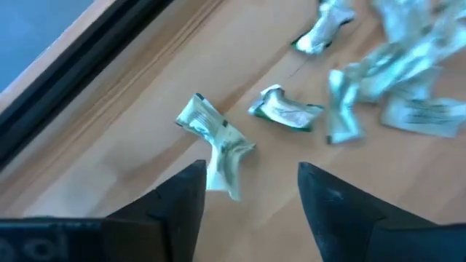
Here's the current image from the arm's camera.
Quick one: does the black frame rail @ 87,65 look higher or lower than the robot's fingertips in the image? higher
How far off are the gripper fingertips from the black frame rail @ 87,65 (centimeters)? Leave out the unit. 16.2
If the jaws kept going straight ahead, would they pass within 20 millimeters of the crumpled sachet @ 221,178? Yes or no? no
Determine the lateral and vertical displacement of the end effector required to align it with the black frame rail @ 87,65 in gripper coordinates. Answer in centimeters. 12.6 left and 4.2 up
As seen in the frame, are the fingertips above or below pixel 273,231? above
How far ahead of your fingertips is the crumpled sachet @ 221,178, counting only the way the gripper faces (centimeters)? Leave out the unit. 4.3
